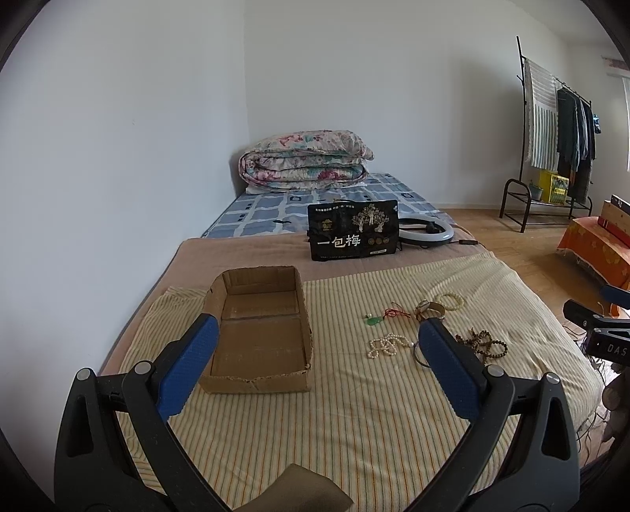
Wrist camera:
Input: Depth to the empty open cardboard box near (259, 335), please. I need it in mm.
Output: approximately 400 millimetres
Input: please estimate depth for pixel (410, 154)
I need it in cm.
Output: approximately 170.7 centimetres
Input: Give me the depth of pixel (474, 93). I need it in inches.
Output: approximately 56.1 inches
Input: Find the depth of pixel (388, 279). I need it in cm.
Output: approximately 53.4 centimetres
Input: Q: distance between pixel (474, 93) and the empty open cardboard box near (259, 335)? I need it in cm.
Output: approximately 230.7 centimetres
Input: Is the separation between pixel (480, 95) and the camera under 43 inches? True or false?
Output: false
